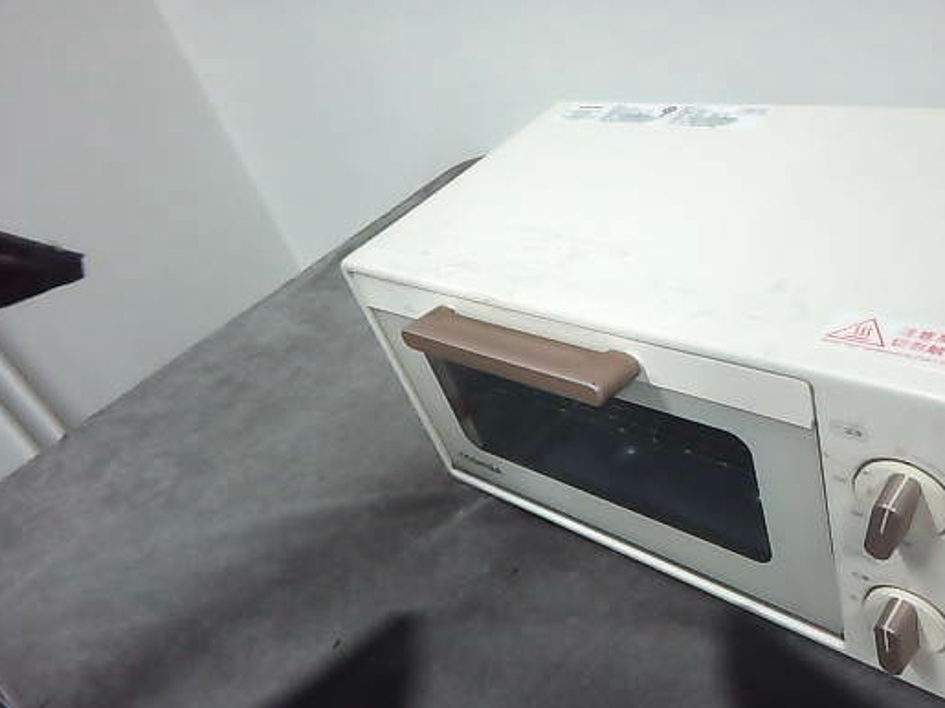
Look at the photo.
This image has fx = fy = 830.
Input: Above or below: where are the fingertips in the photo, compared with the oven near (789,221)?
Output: below
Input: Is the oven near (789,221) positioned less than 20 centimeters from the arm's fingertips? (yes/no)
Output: no
